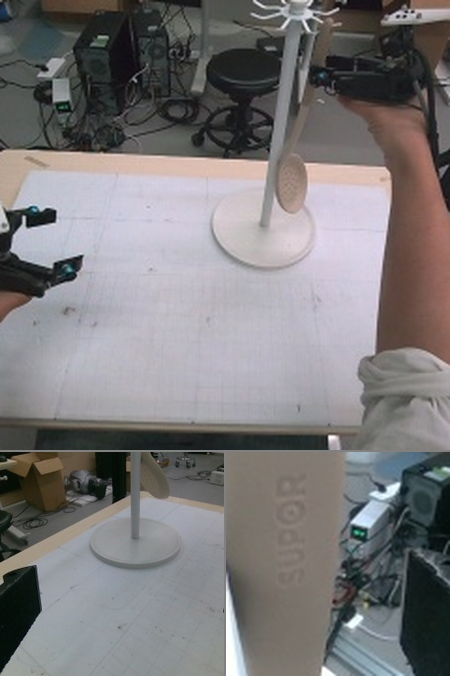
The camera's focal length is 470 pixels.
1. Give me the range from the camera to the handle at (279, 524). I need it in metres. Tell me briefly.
Roughly 0.11 metres from the viewpoint.
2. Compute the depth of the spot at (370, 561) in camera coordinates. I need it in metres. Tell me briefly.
It's roughly 1.82 metres from the lens.
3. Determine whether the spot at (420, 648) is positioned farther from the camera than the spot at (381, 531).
no
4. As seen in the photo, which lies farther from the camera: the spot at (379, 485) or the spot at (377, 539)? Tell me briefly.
The spot at (379, 485), I'd say.
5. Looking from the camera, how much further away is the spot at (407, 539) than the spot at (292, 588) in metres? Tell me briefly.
The spot at (407, 539) sits 1.68 metres further back.
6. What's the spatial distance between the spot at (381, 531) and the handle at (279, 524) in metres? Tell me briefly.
Somewhere around 1.74 metres.
